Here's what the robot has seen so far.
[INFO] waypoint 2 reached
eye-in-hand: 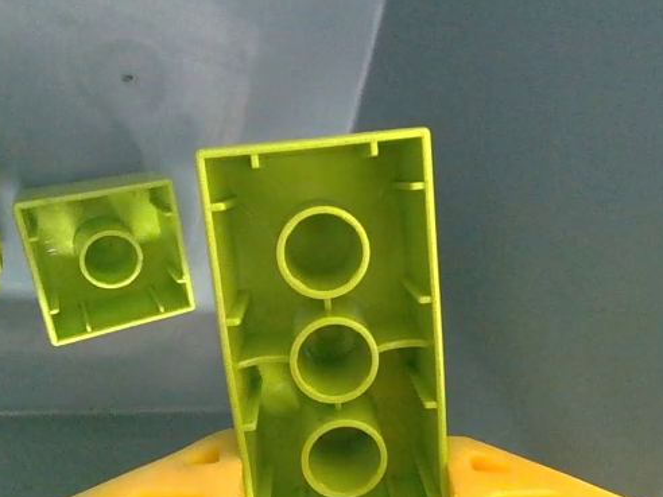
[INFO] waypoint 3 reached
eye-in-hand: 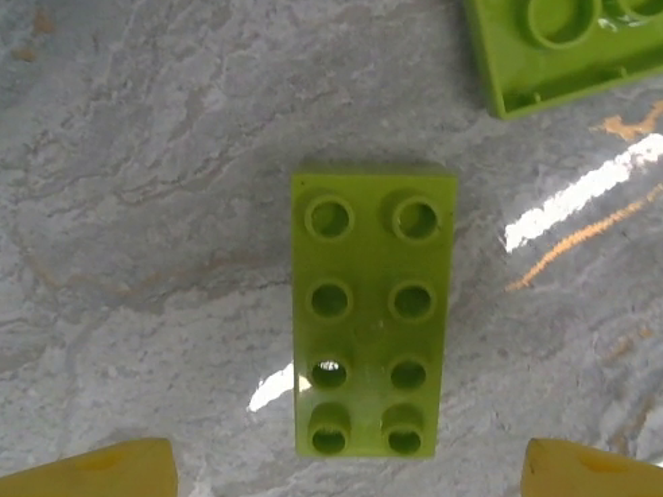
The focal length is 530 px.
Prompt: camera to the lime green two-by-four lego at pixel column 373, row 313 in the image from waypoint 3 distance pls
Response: 105 millimetres

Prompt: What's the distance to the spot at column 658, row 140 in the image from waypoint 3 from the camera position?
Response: 114 millimetres

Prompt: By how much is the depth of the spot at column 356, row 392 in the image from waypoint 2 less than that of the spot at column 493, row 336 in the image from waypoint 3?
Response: 54 millimetres

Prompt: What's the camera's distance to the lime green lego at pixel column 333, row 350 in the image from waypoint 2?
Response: 87 millimetres

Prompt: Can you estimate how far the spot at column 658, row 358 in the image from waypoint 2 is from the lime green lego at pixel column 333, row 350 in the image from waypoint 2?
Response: 52 millimetres

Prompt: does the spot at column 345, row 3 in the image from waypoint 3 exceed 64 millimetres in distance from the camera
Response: Yes

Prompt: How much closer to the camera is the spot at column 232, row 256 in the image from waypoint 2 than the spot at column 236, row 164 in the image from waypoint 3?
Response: 38 millimetres

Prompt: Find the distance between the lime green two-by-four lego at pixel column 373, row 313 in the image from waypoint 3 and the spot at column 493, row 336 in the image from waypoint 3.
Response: 40 millimetres

